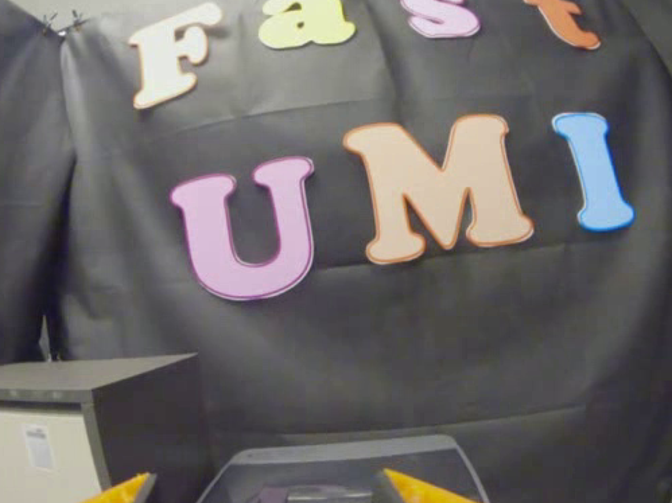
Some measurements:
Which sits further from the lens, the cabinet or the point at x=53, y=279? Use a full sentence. Given the point at x=53, y=279 and the cabinet, the farther one from the lens is the point at x=53, y=279.
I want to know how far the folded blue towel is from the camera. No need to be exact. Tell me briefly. There isn't a folded blue towel in this view.
